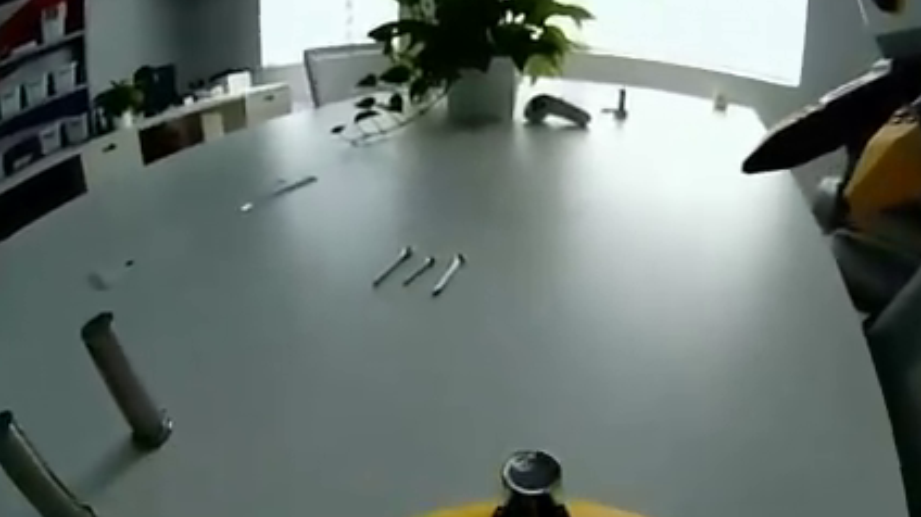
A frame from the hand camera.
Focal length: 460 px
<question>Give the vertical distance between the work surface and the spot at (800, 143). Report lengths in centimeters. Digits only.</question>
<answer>11.4</answer>
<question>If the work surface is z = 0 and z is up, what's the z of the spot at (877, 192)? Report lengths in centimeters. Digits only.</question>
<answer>11.8</answer>
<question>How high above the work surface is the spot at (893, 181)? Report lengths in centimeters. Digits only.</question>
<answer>12.4</answer>
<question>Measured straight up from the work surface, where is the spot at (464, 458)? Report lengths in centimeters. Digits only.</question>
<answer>0.0</answer>
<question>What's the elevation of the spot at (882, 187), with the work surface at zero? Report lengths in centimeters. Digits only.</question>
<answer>12.1</answer>
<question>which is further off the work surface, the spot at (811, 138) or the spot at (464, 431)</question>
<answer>spot at (811, 138)</answer>
